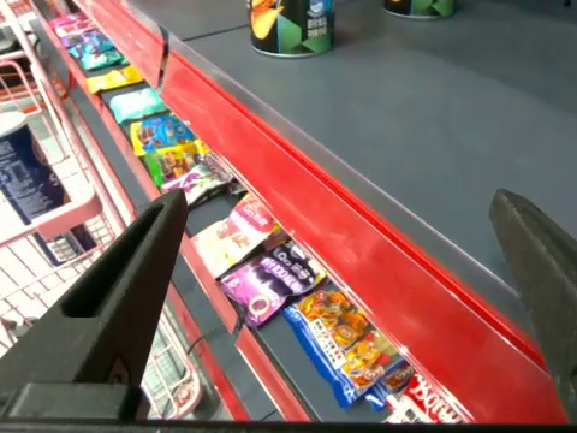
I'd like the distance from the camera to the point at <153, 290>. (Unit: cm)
About 10.2 cm.
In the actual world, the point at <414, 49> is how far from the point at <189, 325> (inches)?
About 37.9 in.
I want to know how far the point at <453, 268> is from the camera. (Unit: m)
About 0.147 m.
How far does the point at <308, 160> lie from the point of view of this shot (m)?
About 0.204 m.
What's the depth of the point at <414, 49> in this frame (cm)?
About 28.6 cm.
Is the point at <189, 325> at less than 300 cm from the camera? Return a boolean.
True
